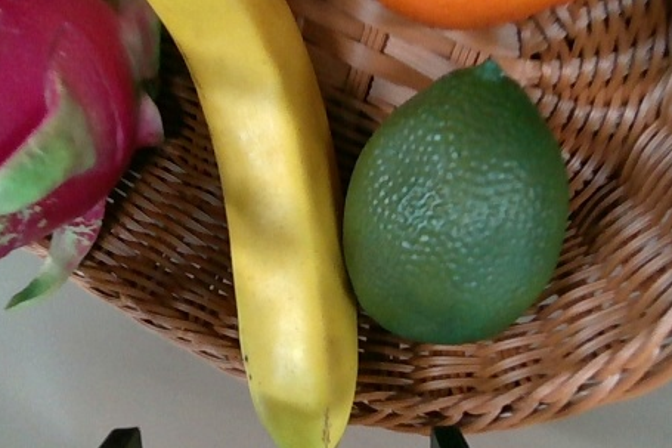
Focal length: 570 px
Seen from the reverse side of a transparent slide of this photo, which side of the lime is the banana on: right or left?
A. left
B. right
B.
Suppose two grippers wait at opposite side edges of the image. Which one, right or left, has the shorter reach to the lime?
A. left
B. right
B.
